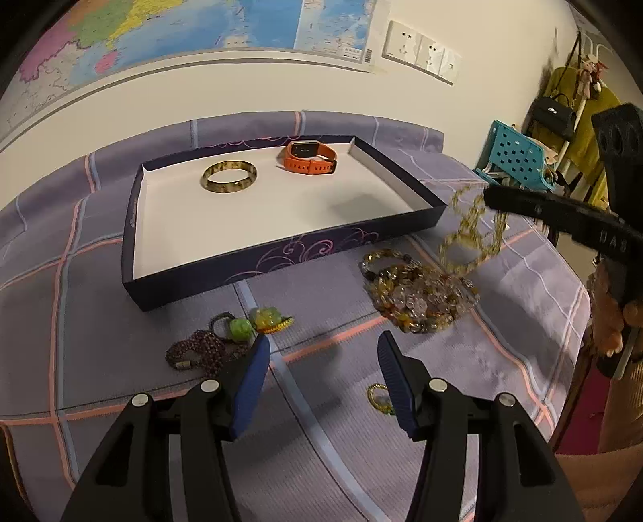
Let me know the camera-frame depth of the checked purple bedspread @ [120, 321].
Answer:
Approximately 5 inches
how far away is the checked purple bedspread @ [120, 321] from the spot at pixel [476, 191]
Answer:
Approximately 20 inches
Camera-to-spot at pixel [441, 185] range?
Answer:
Approximately 13 inches
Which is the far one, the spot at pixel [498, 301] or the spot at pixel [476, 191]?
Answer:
The spot at pixel [476, 191]
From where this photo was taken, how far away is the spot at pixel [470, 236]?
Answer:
Approximately 6 inches
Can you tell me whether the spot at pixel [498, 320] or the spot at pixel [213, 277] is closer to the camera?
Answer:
The spot at pixel [213, 277]
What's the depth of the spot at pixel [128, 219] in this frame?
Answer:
Approximately 6 inches
